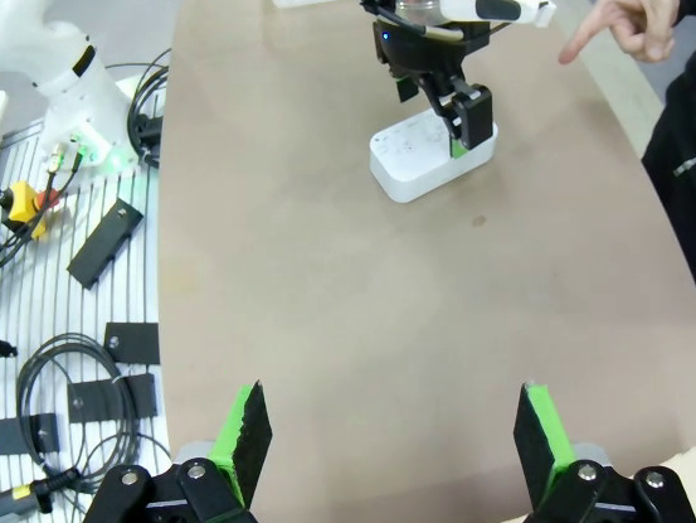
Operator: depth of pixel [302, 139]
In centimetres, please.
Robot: 53.3 centimetres or so.
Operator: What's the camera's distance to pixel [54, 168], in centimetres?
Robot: 66.4 centimetres or so.
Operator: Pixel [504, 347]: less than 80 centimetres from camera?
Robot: Yes.
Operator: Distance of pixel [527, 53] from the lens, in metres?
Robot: Depth: 0.565 metres.
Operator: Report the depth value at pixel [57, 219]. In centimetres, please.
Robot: It's 70.4 centimetres away.
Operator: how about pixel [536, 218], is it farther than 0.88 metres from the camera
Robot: No.
